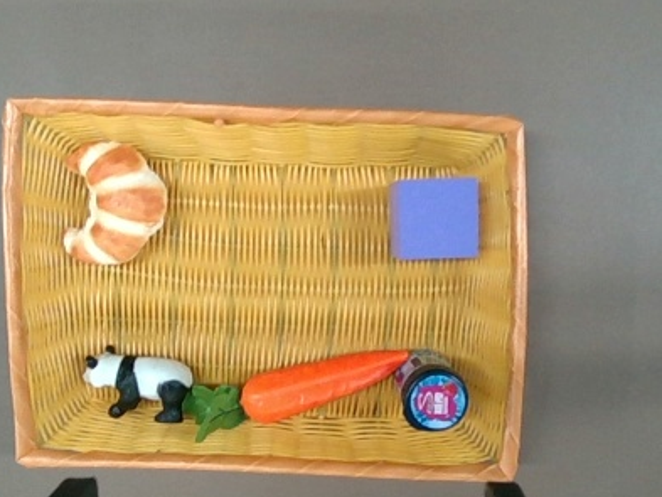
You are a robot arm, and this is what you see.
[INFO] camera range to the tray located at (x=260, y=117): 49.6 centimetres.
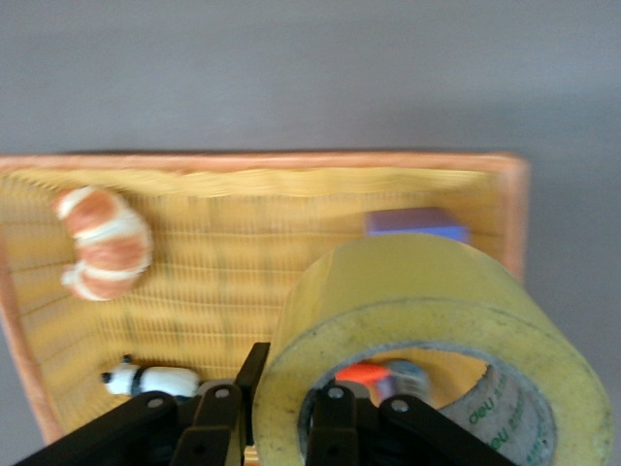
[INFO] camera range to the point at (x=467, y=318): 10.2 centimetres.
